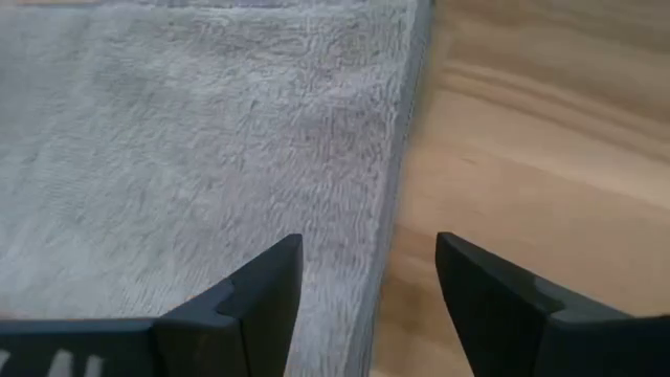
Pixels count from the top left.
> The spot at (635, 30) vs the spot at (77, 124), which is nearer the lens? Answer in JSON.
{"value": "spot at (635, 30)"}
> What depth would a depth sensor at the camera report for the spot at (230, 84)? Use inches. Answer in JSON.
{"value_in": 5.9}
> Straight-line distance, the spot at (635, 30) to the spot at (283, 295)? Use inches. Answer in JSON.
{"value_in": 5.6}
